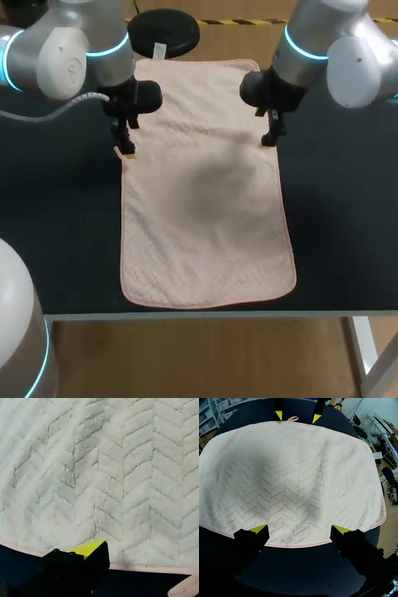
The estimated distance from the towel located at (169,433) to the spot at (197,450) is 1.1 in.
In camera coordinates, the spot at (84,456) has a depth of 5.9 in.
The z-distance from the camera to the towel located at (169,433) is 4.7 in.
